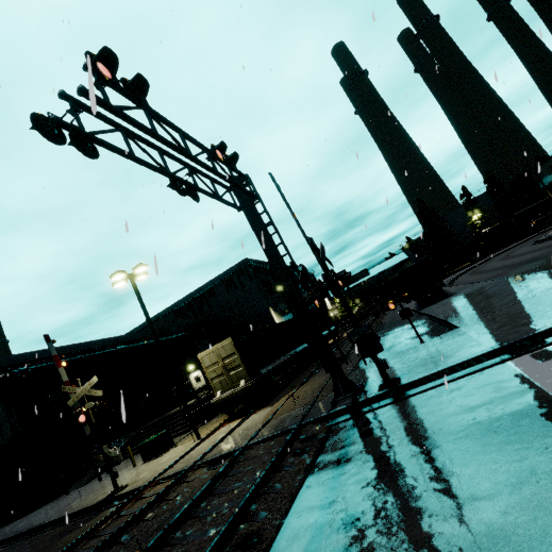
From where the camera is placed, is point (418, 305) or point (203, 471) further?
point (418, 305)

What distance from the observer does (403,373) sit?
36.2ft

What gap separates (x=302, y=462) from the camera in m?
8.10

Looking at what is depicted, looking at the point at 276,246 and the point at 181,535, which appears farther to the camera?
the point at 276,246

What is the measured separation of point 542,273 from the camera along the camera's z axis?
17482 mm

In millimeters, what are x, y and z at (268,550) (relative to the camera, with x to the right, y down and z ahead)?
(-135, 4337, 5204)

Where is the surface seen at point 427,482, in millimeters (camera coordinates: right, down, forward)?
(2240, 3111, 5179)

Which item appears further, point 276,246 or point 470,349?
point 276,246

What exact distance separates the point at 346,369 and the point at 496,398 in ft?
33.5

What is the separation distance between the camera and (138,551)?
7.40 meters

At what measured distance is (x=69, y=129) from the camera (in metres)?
6.16

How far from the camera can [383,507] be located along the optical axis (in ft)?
16.5

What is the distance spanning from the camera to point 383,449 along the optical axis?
6958 mm

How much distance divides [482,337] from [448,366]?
2278 millimetres

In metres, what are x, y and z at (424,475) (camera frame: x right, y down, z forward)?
(2.29, 3.13, 5.37)

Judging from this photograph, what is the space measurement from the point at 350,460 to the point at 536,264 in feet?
79.6

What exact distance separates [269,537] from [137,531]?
5.18m

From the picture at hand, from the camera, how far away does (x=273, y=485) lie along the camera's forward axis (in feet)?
23.8

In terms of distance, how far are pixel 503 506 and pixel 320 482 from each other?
3.54m

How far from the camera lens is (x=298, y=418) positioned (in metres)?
11.7

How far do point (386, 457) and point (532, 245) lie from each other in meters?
49.9

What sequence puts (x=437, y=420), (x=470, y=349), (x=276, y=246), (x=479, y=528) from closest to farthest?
(x=479, y=528), (x=437, y=420), (x=470, y=349), (x=276, y=246)

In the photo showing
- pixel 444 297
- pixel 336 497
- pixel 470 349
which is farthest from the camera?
pixel 444 297
